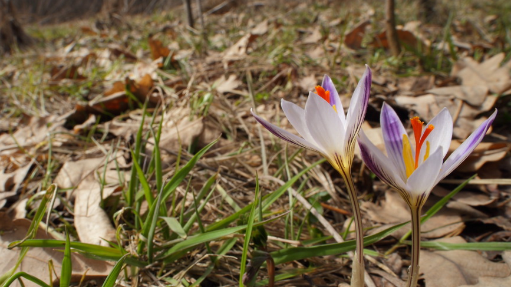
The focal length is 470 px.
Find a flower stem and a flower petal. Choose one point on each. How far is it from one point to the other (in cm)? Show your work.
Flower stem: pixel (356, 275), depth ≈ 15.3 cm
Flower petal: pixel (358, 107), depth ≈ 13.7 cm
Difference across the image ≈ 5.4 cm
Depth difference = 15.3 − 13.7 = 1.6 cm
Straight-line distance = √(difference across the image² + depth difference²) = √(5.4² + 1.6²) = 5.6 cm
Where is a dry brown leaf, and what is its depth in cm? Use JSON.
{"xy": [3, 259], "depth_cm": 23.1}
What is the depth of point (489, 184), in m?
0.263
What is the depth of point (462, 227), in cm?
23.0
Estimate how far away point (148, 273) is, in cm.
22.0
